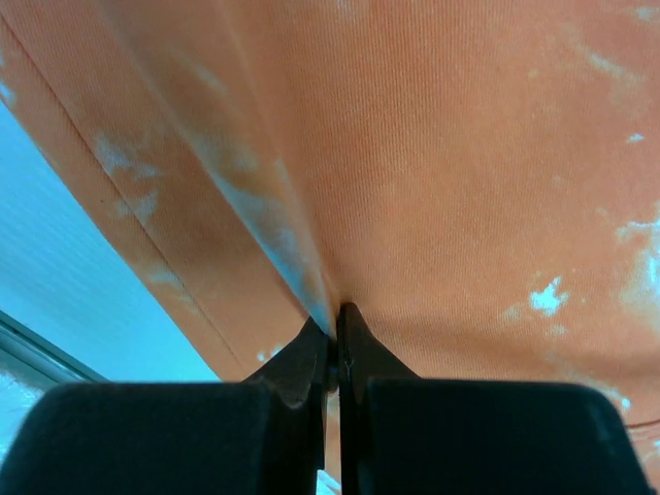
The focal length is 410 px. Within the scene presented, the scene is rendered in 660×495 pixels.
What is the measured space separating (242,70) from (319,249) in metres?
0.062

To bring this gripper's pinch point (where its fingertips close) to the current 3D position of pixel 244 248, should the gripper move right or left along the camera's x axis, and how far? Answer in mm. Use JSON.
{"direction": "left", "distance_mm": 30}

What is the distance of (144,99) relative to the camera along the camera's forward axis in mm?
122

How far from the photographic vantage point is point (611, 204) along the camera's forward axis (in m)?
0.134

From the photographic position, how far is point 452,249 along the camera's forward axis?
0.461 feet

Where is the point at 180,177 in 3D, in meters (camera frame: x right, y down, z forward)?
(-0.050, -0.024, 0.136)

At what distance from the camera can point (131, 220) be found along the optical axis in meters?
0.148

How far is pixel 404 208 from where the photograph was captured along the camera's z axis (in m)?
0.133

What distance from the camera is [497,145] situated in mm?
123

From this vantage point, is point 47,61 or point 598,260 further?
point 598,260

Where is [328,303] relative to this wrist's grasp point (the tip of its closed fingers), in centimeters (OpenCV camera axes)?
(0.1, -0.3, 0.3)

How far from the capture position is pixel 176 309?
0.176 metres

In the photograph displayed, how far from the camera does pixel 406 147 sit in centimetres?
12.2

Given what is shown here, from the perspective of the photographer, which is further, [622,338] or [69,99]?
[622,338]

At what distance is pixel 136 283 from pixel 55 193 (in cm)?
4.6

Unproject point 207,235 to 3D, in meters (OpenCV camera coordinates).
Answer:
(-0.045, -0.005, 0.148)

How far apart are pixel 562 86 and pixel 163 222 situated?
135 millimetres

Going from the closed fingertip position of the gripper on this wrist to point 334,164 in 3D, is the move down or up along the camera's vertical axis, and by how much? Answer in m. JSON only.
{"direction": "up", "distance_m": 0.049}

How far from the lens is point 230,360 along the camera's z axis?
0.192m

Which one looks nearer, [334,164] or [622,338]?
[334,164]

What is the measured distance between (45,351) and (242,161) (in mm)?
138

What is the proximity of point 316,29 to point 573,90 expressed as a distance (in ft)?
0.245

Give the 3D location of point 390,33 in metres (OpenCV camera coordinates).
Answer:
(0.015, -0.056, 0.106)

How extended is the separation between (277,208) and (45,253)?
0.096 m

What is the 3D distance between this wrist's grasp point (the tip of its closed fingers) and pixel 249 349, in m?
0.053
